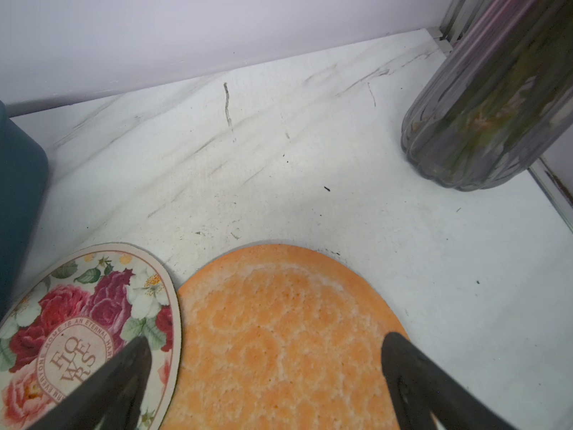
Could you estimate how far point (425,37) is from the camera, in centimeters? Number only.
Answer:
34.9
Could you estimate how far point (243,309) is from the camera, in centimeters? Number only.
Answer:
20.2
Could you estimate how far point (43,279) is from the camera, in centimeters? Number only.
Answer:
21.5
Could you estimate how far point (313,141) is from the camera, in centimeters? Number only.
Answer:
27.9
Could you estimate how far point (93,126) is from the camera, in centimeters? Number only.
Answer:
30.0
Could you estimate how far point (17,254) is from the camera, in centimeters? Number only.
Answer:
20.8
